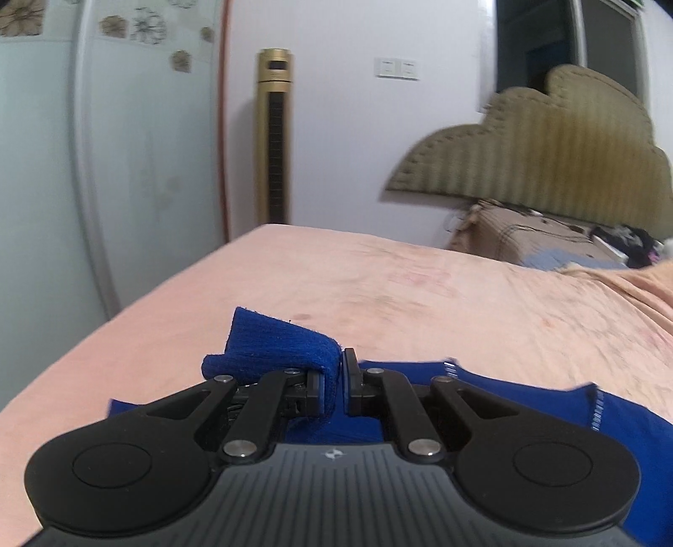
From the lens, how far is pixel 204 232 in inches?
49.84

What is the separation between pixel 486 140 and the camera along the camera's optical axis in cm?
111.0

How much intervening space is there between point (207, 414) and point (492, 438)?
7.0cm

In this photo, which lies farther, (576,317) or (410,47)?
(410,47)

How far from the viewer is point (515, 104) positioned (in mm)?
1012

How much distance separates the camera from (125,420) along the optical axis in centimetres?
6.0

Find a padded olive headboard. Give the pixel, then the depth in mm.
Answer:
(547, 143), 1054 mm

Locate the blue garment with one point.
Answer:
(277, 348)

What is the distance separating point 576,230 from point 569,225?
0.250 feet

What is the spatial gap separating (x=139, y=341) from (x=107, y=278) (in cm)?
55.5

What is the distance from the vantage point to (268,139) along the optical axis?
1.01 metres

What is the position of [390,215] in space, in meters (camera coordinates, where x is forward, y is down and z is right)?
(1.349, -0.288, 0.252)

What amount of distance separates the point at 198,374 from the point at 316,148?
1.18 meters

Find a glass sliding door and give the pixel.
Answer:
(41,168)

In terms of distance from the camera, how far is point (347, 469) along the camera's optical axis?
5.4cm

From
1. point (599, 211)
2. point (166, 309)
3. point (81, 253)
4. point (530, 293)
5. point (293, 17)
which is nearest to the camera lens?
point (166, 309)

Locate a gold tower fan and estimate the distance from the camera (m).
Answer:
(274, 138), 1.016 m

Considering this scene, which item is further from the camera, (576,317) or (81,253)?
(81,253)

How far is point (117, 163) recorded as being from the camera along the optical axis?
2.223ft

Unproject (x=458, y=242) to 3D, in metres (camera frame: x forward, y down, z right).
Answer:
(1.227, -0.157, 0.518)

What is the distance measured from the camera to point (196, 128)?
1051 millimetres
